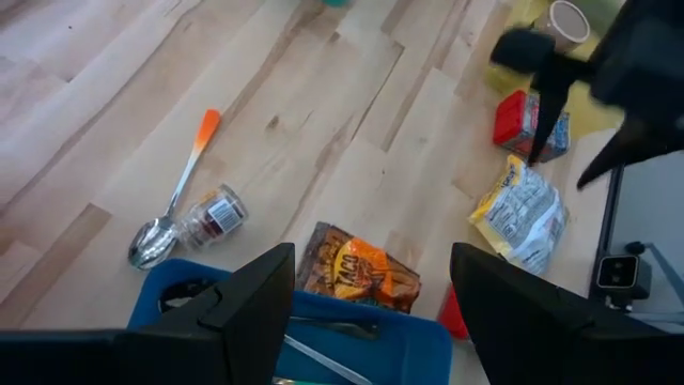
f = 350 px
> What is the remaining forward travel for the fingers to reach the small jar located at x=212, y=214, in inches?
approximately 6.9 inches
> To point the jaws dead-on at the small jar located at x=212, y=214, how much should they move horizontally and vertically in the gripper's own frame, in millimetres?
124 millimetres to the left / 60 millimetres down
